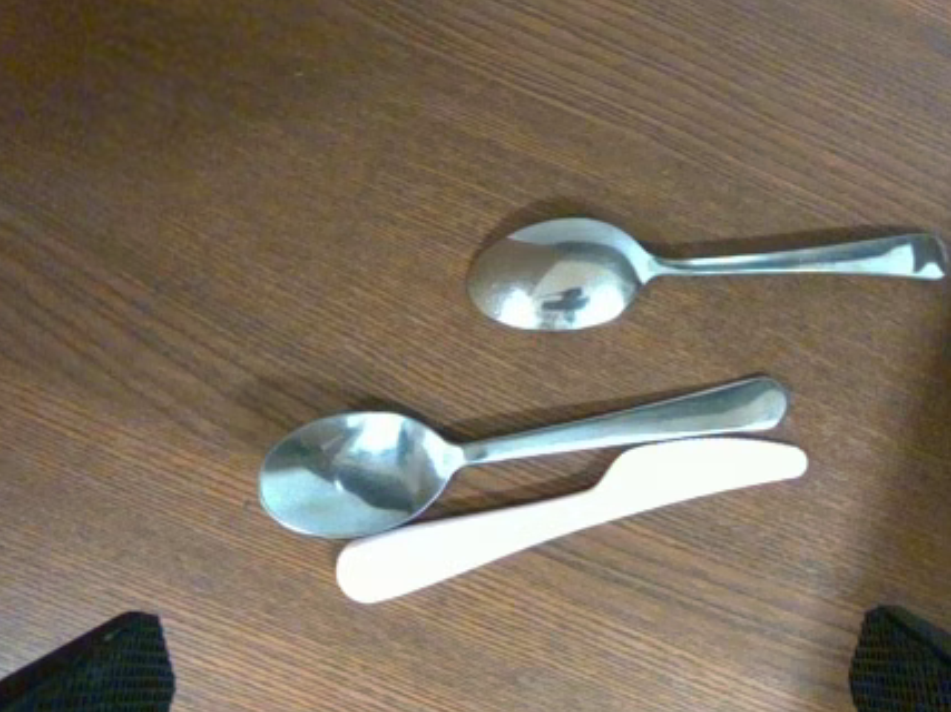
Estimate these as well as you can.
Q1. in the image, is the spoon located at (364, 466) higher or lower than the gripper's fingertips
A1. Higher.

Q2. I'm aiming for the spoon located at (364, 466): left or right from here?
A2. Left.

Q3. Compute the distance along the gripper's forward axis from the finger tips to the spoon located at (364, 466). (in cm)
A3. About 13.6 cm.

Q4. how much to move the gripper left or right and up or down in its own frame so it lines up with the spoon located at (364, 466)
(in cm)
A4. Left: 5.1 cm, then down: 5.6 cm.

